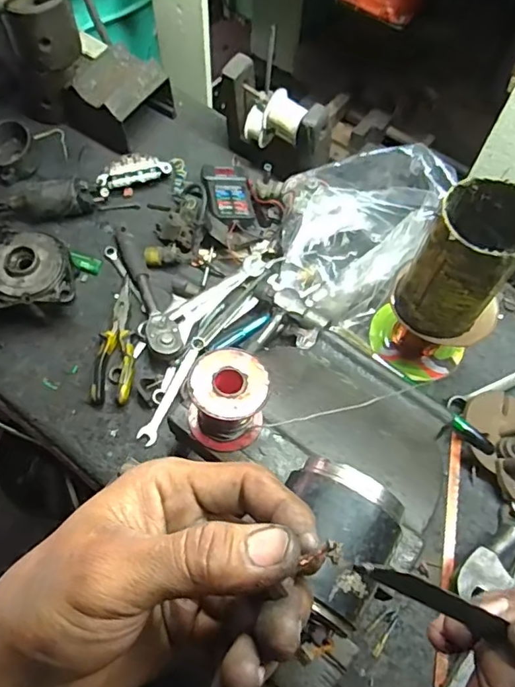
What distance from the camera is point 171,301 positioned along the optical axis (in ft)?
2.498

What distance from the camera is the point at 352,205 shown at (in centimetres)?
74.7

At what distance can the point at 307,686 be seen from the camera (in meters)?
0.299

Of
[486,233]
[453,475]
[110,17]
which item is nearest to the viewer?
[486,233]

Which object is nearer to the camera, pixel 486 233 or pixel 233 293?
pixel 486 233

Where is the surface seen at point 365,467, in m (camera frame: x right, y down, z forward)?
(0.079, 0.092, 0.379)

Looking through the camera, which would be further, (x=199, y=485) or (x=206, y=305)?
(x=206, y=305)

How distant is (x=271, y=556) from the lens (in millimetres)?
167

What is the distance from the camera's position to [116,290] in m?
0.772

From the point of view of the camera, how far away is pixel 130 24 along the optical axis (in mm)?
1222

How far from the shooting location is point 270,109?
0.764 metres

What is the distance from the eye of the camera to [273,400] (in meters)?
0.401

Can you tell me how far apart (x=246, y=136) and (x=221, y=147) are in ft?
0.349

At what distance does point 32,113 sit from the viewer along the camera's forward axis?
3.020 ft

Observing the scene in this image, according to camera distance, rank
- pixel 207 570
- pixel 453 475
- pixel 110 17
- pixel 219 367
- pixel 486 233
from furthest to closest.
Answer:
1. pixel 110 17
2. pixel 453 475
3. pixel 486 233
4. pixel 219 367
5. pixel 207 570

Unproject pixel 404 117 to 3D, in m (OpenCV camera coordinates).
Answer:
(0.375, -0.569, 1.422)

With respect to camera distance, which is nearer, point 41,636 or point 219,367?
point 41,636

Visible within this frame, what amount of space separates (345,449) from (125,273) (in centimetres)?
50.2

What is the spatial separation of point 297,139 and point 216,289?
239mm

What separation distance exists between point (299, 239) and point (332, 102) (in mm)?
500

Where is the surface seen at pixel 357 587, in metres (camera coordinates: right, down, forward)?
(0.052, 0.128, 0.264)

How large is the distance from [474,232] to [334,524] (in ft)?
0.974

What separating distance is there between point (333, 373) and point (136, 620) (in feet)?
1.056
